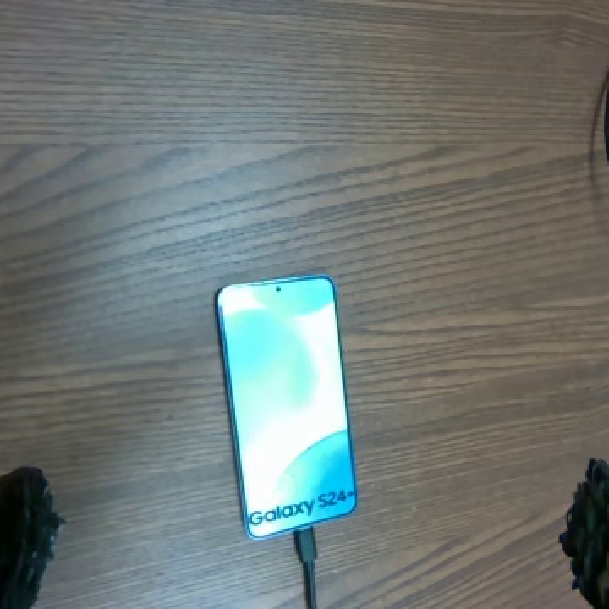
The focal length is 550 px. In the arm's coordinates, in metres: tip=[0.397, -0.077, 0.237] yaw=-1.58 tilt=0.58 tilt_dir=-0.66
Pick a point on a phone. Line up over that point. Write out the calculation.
Phone: at (279, 312)
Spot straight below the gripper: (166, 360)
Gap right in the picture ≈ 0.067 m
Gap up in the picture ≈ 0.029 m
Picture right, in the arm's axes = (cos(yaw), sin(yaw)) = (cos(-1.58), sin(-1.58)) = (-0.009, -1.000)
Picture up, in the arm's axes = (-sin(yaw), cos(yaw)) = (1.000, -0.009)
Move = gap right · picture right + gap up · picture up = 0.067 · (-0.009, -1.000) + 0.029 · (1.000, -0.009) = (0.028, -0.067) m
New position = tip + move = (0.397, -0.077) + (0.028, -0.067) = (0.425, -0.144) m
Distance to move = √(0.028² + (-0.067)²) = 0.073 m
Lined up already (within 0.02 m)? 0.073 ≥ 0.02, so no
